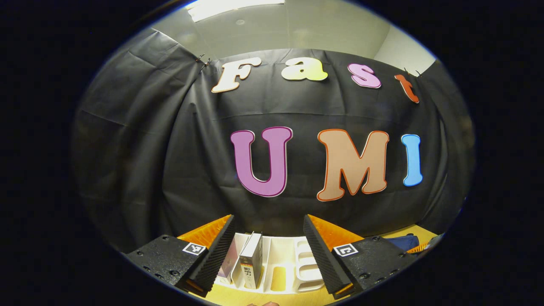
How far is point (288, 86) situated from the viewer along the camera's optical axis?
21.12 inches

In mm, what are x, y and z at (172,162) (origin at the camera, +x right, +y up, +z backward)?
(-490, -41, -536)

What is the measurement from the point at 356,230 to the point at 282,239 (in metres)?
0.371

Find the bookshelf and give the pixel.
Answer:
[293,259]

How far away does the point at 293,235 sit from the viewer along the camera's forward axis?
0.535m

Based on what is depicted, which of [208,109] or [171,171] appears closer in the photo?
[171,171]

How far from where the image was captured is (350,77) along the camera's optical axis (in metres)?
0.460

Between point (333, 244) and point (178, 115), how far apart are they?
0.812m

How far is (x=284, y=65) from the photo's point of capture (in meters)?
0.557

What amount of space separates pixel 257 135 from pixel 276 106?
162 mm

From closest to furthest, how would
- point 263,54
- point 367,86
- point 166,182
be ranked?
point 367,86
point 166,182
point 263,54

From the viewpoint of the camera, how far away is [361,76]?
0.442 metres

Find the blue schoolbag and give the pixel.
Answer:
(403, 242)

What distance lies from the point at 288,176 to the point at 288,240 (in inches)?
10.92

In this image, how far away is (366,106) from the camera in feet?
1.441

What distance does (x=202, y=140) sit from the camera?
621 millimetres

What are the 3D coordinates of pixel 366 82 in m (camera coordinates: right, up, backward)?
(0.449, 0.395, -0.434)

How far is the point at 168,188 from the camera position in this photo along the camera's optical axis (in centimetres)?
51.2

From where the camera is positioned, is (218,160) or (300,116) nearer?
(300,116)
